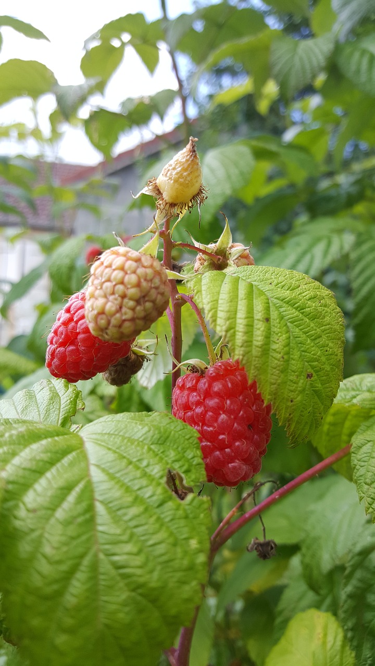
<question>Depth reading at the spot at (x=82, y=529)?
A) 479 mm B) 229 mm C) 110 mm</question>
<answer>C</answer>
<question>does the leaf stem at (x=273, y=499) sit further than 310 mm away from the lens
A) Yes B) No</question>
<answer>B</answer>
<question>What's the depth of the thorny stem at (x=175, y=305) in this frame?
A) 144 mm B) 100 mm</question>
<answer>A</answer>
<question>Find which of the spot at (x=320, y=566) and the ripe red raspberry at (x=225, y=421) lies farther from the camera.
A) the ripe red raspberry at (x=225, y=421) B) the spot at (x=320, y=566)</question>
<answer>B</answer>
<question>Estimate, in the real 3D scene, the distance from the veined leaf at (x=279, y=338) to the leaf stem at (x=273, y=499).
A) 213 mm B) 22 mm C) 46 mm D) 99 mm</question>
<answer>C</answer>
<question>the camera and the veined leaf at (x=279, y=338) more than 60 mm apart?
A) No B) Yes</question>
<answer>B</answer>
